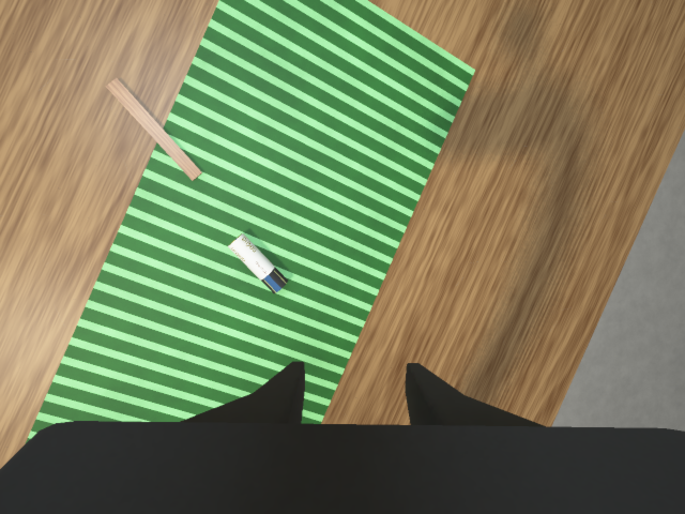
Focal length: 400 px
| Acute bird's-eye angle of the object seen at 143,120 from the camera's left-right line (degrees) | 50 |
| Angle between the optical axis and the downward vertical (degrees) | 16 |
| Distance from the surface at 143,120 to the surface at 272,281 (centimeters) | 20.1 |
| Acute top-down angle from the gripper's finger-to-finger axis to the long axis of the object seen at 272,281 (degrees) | 48 |
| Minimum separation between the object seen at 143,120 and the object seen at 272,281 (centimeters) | 7.2 |
